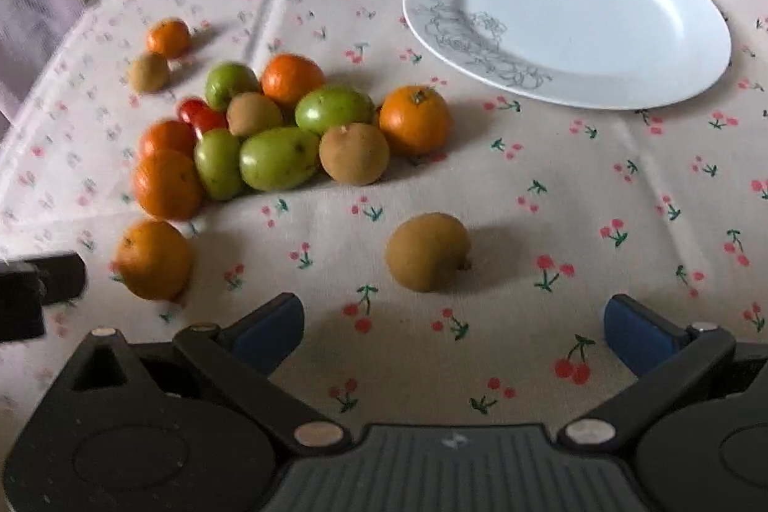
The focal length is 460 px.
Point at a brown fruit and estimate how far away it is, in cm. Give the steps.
Position in the image: (427, 250)
Opposite edges: (396, 281), (458, 220)
Apparent size = √((458 - 396)² + (281 - 220)²) = 87 px
Real size ≈ 3.0 cm
Depth = focal length · real size / apparent size = 460 · 3.0 / 87 = 15.9 cm
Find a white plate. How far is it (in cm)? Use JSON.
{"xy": [571, 20], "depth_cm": 26.4}
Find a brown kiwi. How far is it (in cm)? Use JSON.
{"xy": [148, 74], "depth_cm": 23.7}
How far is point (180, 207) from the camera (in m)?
0.178
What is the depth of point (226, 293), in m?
0.167
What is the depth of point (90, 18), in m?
0.332
